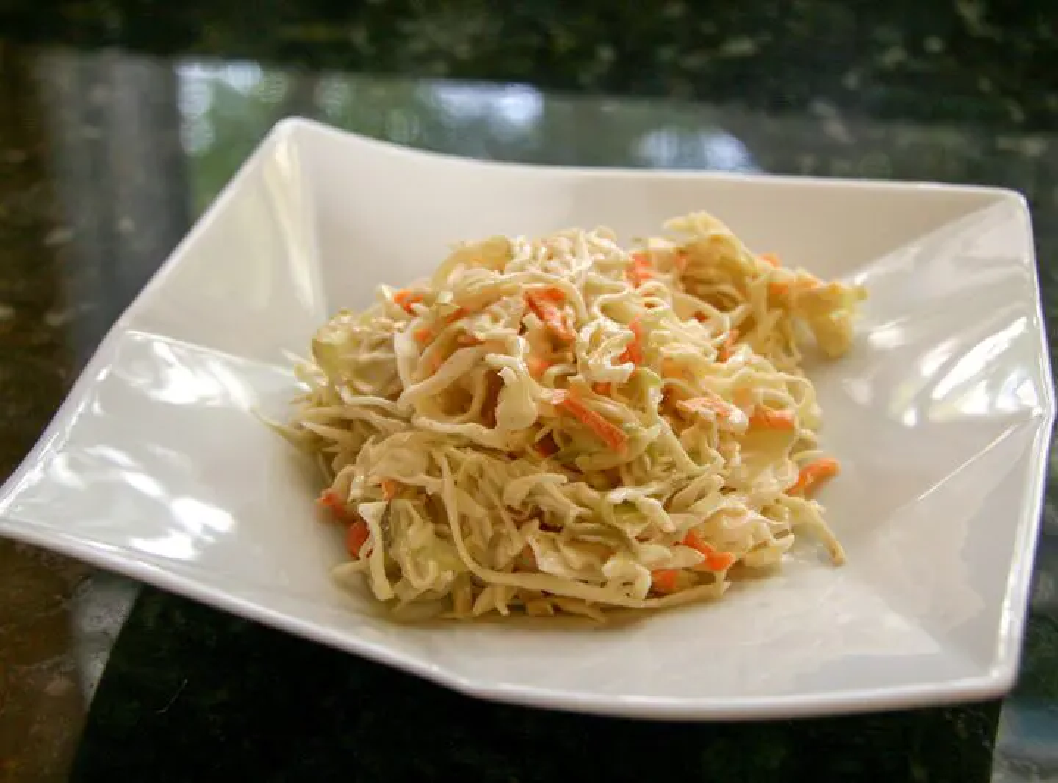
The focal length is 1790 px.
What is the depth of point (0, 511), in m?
0.35
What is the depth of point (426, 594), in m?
0.38
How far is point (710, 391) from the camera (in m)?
0.41
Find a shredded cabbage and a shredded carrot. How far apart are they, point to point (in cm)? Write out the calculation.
Shredded cabbage: pixel (573, 420), depth ~ 39.0 cm
Shredded carrot: pixel (591, 420), depth ~ 38.5 cm
Gap across the image ~ 0.4 cm
Depth gap = 39.0 - 38.5 = 0.5 cm
Distance = sqrt(gap across the image**2 + depth gap**2) = sqrt(0.4**2 + 0.5**2) = 0.6 cm
